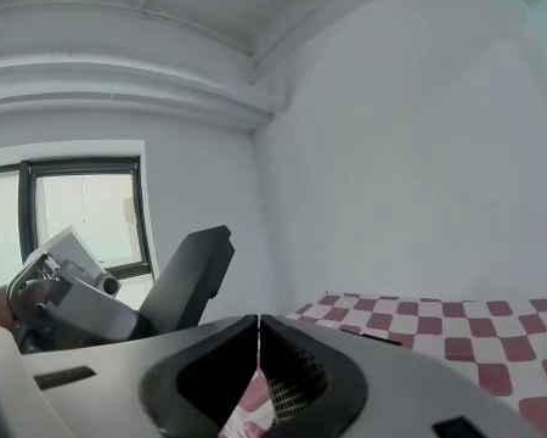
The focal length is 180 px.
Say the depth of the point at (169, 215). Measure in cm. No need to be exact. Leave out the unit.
121
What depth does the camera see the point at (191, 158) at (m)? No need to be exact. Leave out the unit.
1.39
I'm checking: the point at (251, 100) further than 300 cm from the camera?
no
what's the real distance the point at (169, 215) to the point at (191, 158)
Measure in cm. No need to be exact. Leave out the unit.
51
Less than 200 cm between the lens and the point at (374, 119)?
yes
